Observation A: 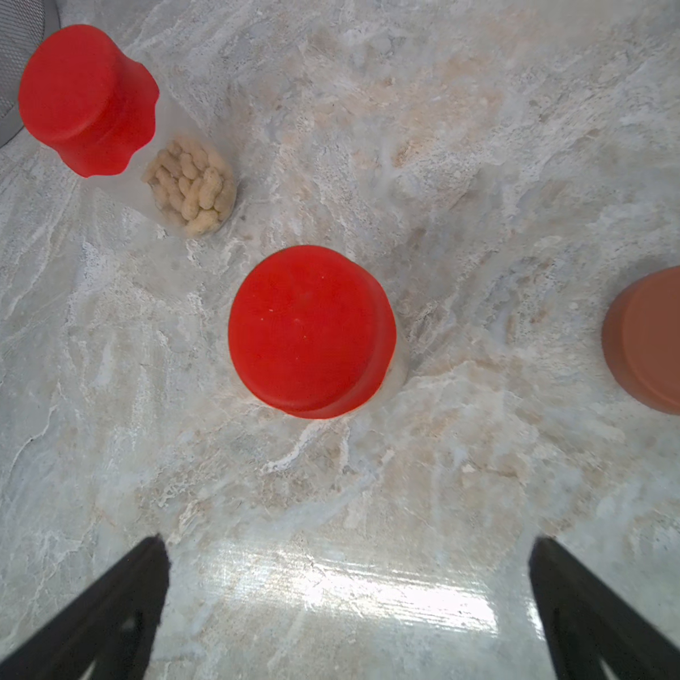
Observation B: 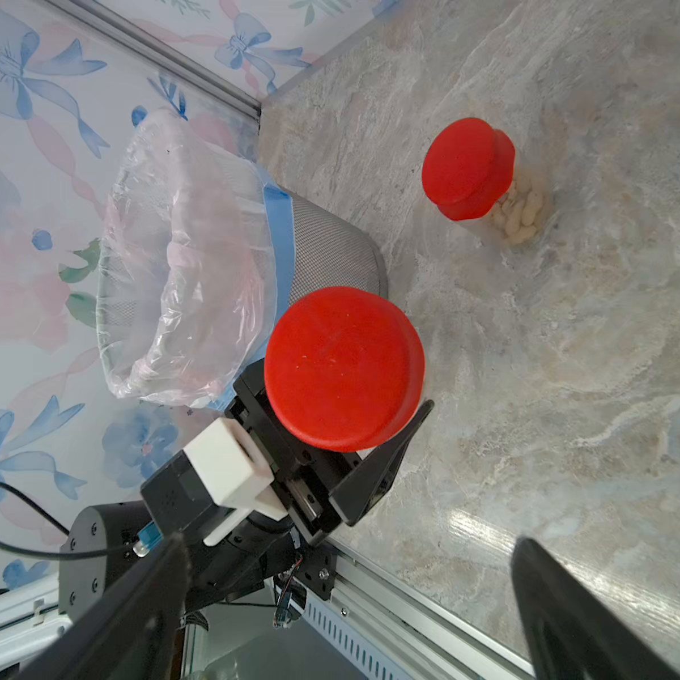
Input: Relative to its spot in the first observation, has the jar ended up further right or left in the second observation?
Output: right
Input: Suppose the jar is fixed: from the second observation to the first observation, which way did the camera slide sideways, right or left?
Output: right
